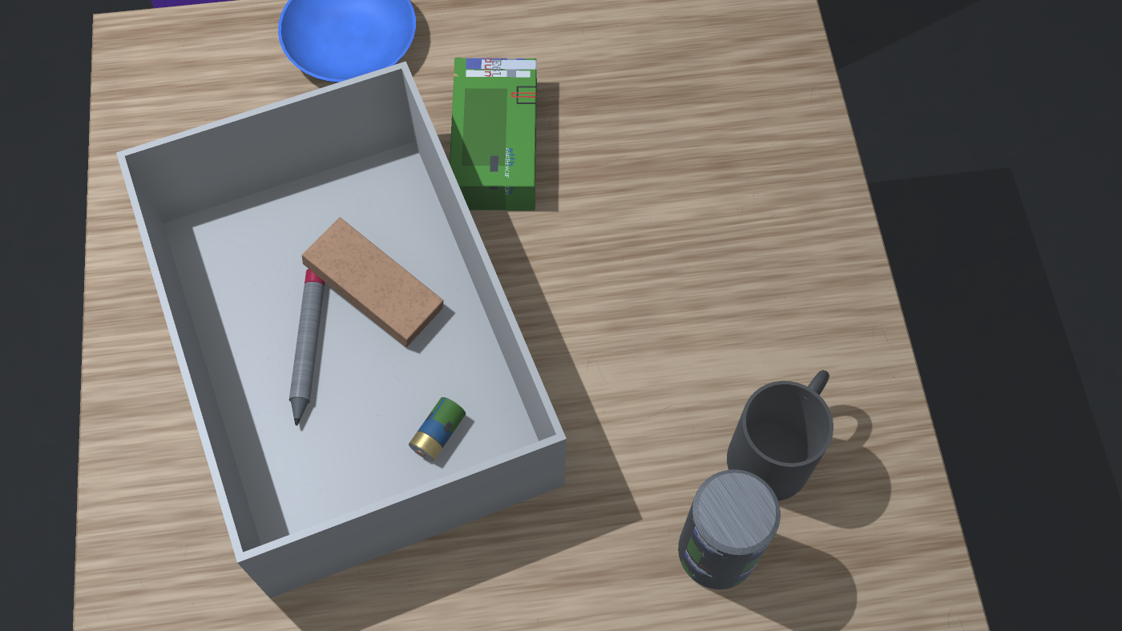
Estimate how far from the lens the battery at (437,428) is. Use inches. Digits only.
42
Between the battery at (437,428) and the mug at (783,434), what's the distance, in inches? Digits only.
12
What depth does the camera see pixel (591,493) at, in inches? Digits only.
42
What's the depth of the mug at (783,434) in this frame, in inches? Digits only.
43
Which is further into the scene, the can at (728,528) or the bowl at (345,35)?
bowl
Say how far the bowl at (345,35) is from the can at (728,528). Use inches. Digits only.
26
